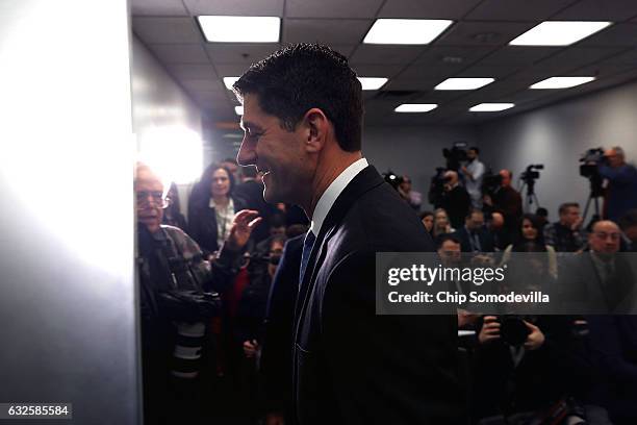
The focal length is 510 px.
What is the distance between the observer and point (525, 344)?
2.16 meters

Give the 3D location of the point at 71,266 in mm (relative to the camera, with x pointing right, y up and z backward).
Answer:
(-835, -181, -1717)

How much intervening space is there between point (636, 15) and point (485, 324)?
2939mm

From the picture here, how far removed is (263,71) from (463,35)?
146 inches

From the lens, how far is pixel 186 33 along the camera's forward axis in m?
3.90

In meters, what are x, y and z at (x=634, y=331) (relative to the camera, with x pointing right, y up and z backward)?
(1.28, -0.48, -2.06)

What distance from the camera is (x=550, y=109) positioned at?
7.82 m

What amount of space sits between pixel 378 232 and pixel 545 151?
26.9 feet

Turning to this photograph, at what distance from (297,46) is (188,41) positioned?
11.8ft

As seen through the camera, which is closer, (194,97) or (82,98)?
(82,98)

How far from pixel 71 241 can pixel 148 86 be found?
278cm

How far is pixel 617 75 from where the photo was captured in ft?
19.2

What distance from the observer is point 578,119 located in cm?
720

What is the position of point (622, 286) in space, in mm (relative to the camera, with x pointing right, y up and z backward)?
(1407, -344, -2350)

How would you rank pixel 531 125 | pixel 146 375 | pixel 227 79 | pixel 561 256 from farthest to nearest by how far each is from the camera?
pixel 531 125
pixel 227 79
pixel 561 256
pixel 146 375

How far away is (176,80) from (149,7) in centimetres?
217

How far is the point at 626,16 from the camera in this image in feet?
12.2

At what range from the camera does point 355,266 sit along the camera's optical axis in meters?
0.61

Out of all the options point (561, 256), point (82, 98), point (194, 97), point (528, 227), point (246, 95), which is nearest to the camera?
point (246, 95)

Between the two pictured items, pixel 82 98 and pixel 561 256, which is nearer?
pixel 82 98

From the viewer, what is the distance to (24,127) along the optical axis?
1676 millimetres

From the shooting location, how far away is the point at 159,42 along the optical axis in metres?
4.11
